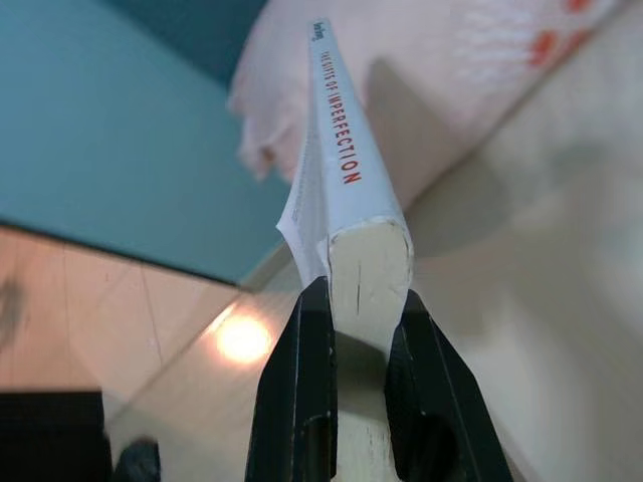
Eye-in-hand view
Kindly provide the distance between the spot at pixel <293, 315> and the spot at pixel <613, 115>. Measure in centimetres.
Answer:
Approximately 30.6 cm
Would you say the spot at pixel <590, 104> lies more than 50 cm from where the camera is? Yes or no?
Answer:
No
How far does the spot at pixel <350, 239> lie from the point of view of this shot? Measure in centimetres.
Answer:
Approximately 7.1 cm
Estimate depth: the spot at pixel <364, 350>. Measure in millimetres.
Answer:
Approximately 80 mm
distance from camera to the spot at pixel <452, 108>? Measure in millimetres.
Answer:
Approximately 305 mm
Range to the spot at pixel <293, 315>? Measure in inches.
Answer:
Approximately 3.2 in
